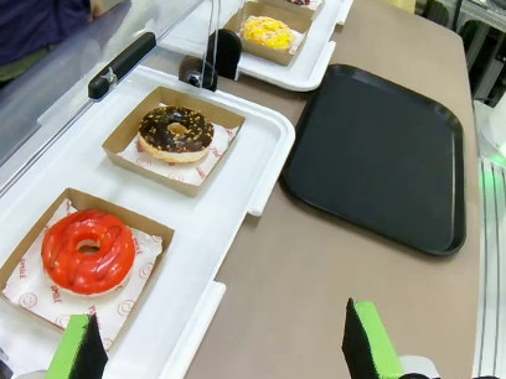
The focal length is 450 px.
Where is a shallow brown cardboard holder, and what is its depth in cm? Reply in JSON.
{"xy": [165, 95], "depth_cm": 60.4}
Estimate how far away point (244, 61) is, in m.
0.705
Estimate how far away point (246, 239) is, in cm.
48.8
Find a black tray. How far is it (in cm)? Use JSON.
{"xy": [377, 156], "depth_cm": 60.3}
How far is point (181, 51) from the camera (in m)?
0.701
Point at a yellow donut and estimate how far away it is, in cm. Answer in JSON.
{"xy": [267, 32], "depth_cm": 73.2}
